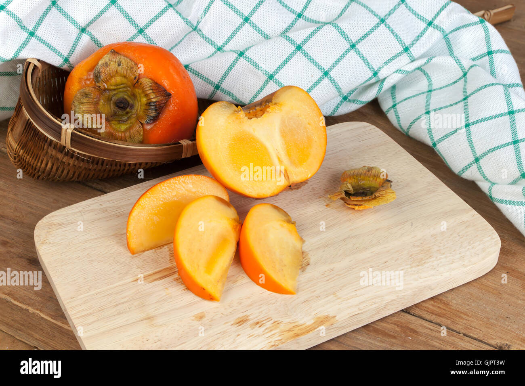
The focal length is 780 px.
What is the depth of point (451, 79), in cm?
55.0
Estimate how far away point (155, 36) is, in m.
0.524
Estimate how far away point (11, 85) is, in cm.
51.1
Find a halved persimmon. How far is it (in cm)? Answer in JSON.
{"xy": [263, 142], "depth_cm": 44.8}
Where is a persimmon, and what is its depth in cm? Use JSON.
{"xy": [134, 94], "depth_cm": 46.2}
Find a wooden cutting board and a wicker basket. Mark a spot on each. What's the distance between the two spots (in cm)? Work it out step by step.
Wooden cutting board: pixel (252, 311), depth ≈ 40.9 cm
Wicker basket: pixel (70, 142), depth ≈ 44.1 cm
Gap across the image ≈ 13.7 cm
Depth gap = 44.1 - 40.9 = 3.2 cm
Distance = √(gap across the image² + depth gap²) = √(13.7² + 3.2²) = 14.1 cm
